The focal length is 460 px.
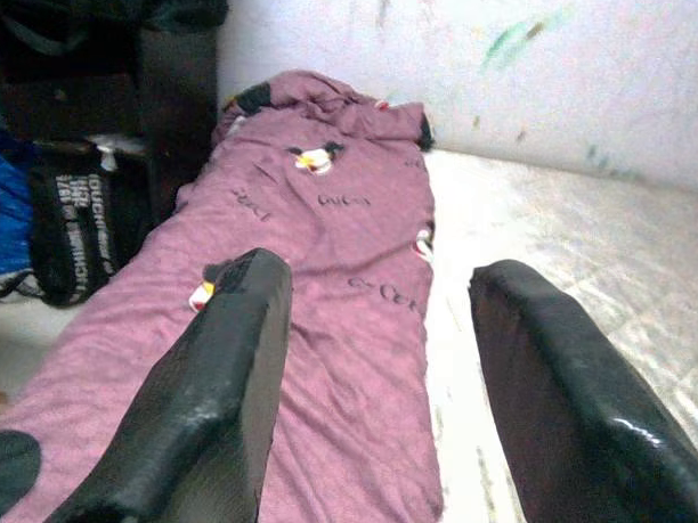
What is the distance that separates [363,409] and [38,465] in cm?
28.7

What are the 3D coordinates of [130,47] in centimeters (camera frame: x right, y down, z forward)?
(-39.7, -38.9, 83.1)

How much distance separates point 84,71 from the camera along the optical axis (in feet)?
2.805

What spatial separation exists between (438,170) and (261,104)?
45.9cm

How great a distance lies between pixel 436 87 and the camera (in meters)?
1.164

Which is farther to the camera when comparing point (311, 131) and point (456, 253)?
point (311, 131)

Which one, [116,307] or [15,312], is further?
[15,312]

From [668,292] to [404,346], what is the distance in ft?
1.757

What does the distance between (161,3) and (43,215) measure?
1.798 feet

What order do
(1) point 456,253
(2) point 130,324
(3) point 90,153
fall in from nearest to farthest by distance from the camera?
(2) point 130,324 < (1) point 456,253 < (3) point 90,153

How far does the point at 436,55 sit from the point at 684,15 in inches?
21.18

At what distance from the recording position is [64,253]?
1041 mm

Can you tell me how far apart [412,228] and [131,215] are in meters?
0.664

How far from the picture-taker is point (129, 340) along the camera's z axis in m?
0.518

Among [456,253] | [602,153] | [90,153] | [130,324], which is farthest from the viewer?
[602,153]

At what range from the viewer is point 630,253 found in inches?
34.85

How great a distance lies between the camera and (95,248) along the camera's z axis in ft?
3.452

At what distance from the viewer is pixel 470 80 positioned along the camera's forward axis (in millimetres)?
1148

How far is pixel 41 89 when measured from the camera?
0.870 m

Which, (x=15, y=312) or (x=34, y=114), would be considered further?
(x=15, y=312)

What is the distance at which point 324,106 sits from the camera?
43.92 inches

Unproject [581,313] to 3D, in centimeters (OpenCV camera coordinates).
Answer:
(3.7, 0.8, 7.4)

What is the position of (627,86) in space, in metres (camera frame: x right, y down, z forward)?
(0.670, -0.423, 1.119)
